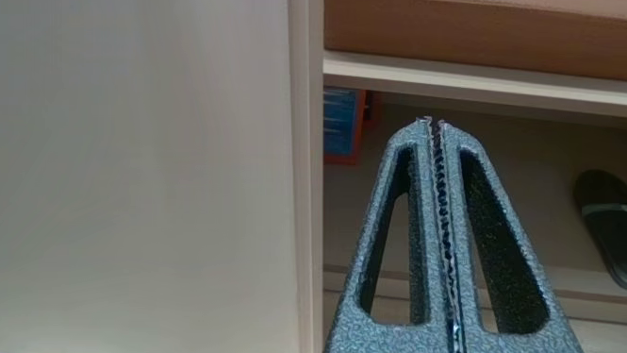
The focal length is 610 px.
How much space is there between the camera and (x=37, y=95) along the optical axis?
588mm

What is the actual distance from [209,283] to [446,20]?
42.5 centimetres

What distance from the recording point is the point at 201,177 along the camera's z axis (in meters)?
0.59

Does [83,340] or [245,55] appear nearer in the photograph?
[245,55]

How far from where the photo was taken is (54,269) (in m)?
0.76

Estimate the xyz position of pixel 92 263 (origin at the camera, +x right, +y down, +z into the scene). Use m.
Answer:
(-0.253, 0.100, 0.727)

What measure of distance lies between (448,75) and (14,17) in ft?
1.56

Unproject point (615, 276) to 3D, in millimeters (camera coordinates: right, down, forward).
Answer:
(487, 161, 940)

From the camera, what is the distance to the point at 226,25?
480mm

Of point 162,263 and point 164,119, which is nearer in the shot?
point 164,119

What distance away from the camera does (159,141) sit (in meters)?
0.58

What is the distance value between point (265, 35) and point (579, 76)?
47.7 centimetres

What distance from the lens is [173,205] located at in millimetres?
626

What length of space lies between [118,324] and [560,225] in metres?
0.73

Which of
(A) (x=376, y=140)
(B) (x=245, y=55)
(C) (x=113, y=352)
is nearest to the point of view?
(B) (x=245, y=55)

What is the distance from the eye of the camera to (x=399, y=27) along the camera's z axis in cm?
76.5

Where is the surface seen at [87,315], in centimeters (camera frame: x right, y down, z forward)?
(-28.6, 17.6, 80.2)

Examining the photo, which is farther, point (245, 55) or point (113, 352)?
point (113, 352)

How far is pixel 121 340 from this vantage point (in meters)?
0.82

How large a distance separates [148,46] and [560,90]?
502mm

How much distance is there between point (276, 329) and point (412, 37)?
1.303 feet

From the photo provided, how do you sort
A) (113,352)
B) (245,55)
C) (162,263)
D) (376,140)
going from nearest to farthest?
(245,55) → (162,263) → (113,352) → (376,140)

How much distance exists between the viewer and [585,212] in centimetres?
104.6
